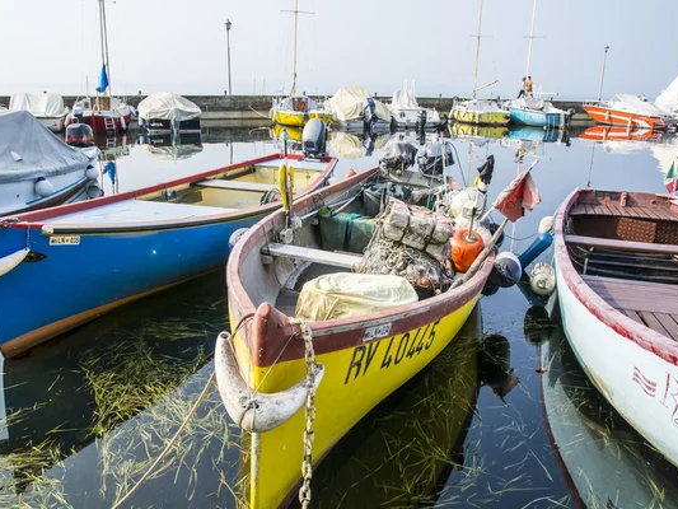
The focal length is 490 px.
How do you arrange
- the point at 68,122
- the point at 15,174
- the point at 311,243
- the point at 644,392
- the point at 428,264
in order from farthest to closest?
1. the point at 68,122
2. the point at 15,174
3. the point at 311,243
4. the point at 428,264
5. the point at 644,392

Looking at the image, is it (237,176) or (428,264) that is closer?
(428,264)

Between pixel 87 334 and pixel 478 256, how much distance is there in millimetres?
5000

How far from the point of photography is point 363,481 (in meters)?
4.01

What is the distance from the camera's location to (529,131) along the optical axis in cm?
3764

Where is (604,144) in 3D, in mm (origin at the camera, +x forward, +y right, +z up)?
(29259, 15949, 6605)

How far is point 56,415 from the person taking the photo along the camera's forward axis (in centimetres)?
473

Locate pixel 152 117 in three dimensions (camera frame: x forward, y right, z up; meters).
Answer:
(30.42, -11.77, 8.61)

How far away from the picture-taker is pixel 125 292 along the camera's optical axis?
6435 millimetres

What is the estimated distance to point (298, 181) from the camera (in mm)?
11687

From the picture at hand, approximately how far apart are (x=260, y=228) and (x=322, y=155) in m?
7.63

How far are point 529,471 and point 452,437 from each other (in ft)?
2.37

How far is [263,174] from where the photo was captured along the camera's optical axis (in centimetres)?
1166

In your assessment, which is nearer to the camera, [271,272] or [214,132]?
[271,272]

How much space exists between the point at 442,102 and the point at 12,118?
149ft

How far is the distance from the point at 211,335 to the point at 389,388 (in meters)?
2.94

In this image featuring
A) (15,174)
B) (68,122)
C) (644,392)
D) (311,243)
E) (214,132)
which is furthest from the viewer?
(214,132)

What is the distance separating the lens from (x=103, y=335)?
6168 mm

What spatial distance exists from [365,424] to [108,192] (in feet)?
41.7

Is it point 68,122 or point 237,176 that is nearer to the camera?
point 237,176

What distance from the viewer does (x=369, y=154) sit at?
24265 mm

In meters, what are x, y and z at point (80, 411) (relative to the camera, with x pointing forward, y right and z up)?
(4.79, -2.56, -1.56)

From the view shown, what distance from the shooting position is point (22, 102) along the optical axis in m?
27.8
